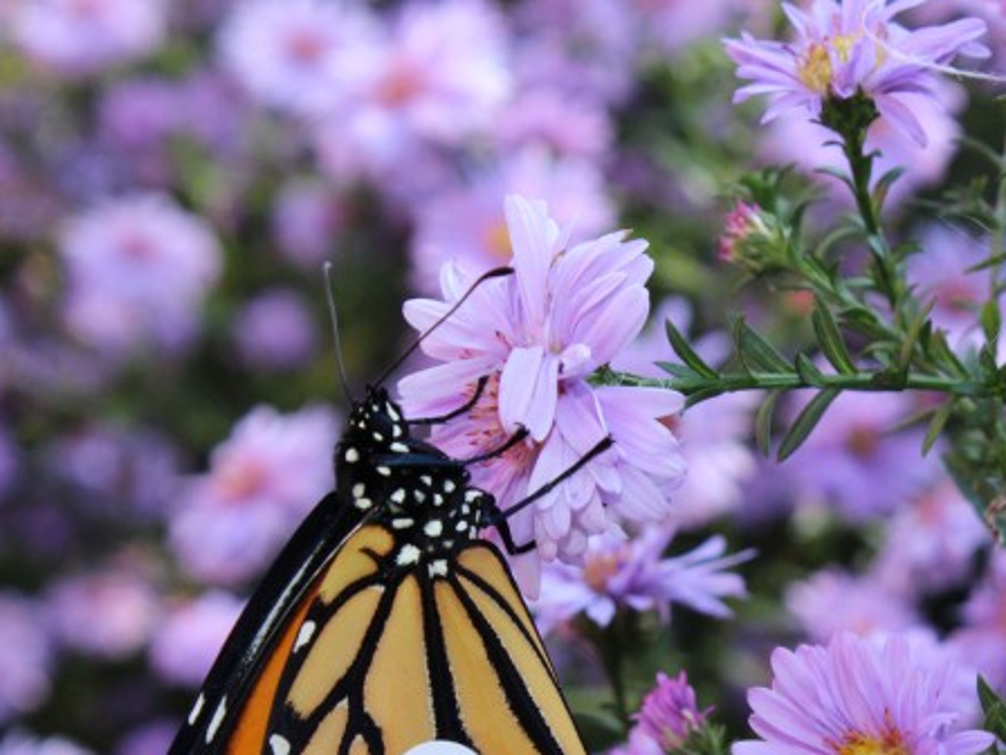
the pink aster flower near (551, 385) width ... 1.2 inches.
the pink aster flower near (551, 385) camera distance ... 8.2 inches.
